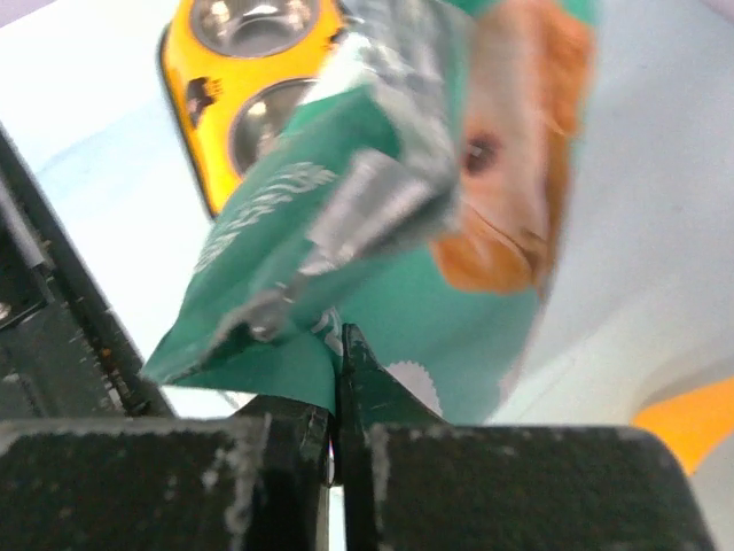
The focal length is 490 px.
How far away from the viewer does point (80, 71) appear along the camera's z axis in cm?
52.3

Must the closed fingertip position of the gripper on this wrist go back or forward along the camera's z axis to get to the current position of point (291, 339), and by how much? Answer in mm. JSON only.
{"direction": "back", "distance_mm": 40}

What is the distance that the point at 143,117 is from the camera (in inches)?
19.70

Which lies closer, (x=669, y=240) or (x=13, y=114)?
(x=669, y=240)

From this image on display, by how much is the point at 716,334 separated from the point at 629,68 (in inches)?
11.47

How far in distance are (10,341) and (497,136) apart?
1.425 feet

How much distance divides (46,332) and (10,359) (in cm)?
3.5

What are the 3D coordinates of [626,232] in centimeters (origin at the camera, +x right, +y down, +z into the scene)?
(23.6, -3.9, 46.2)

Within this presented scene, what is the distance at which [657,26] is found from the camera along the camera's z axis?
561mm

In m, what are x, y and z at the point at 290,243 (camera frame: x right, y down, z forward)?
(-0.016, -0.007, 0.104)

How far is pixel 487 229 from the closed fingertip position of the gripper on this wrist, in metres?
0.06

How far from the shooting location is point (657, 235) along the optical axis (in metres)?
0.46

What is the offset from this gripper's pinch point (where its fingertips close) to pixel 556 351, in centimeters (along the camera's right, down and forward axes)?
(16.6, 4.5, 26.8)

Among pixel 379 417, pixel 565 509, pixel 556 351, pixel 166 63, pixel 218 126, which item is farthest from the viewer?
pixel 166 63

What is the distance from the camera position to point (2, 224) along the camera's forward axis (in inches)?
17.16

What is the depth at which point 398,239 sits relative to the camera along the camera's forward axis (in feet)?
0.35

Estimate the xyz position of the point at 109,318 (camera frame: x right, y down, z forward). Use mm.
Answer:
(-227, 38, 420)

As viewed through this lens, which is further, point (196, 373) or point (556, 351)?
point (556, 351)

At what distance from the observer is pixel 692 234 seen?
0.46m

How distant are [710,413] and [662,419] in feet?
0.10

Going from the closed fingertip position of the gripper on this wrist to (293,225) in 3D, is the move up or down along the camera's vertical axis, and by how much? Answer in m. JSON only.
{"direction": "up", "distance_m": 0.029}

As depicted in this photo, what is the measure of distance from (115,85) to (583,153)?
0.49 m

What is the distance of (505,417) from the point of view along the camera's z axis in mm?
395

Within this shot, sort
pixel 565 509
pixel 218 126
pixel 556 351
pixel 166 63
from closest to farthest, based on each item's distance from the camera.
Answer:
pixel 565 509, pixel 556 351, pixel 218 126, pixel 166 63

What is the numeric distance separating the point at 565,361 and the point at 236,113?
36.0 cm

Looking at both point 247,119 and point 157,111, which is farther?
point 157,111

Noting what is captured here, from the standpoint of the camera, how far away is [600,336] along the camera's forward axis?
0.42m
